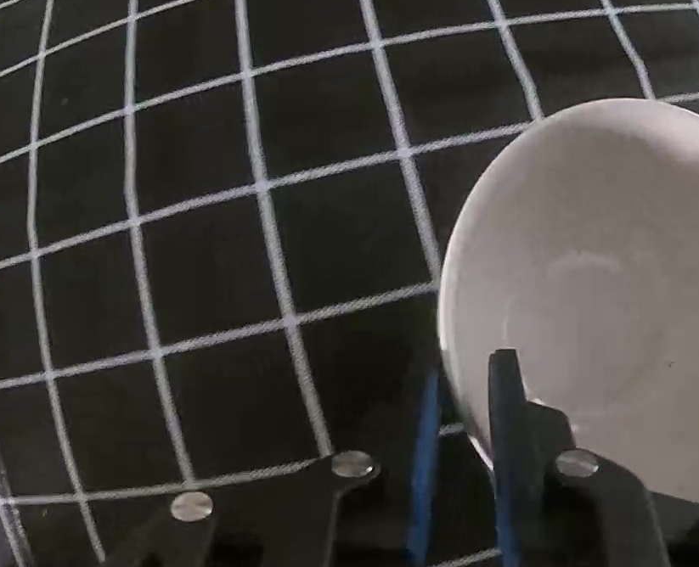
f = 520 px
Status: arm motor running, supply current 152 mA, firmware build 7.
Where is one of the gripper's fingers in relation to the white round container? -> One finger reaches over the rim of the container, while the other is just outside it.
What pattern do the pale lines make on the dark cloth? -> The pale lines cross each other to make a grid of squares.
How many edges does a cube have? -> A cube has 12 edges.
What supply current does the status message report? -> The status message reports a supply current of 152 mA.
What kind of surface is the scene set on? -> The scene is set on a dark surface that looks like it is covered with cloth.
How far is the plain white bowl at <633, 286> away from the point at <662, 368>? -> 1.1 inches
